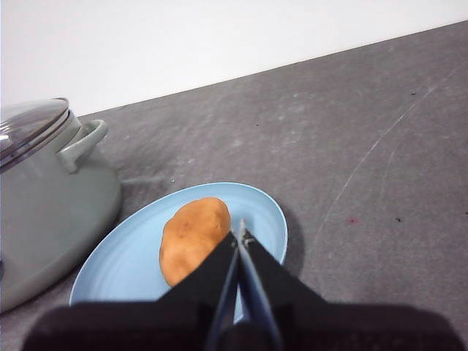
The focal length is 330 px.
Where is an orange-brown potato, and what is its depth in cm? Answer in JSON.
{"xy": [200, 223], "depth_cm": 27.1}
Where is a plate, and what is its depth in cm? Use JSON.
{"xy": [121, 270], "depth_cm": 32.1}
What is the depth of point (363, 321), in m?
0.054
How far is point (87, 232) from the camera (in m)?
0.345
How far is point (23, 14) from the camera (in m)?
0.804
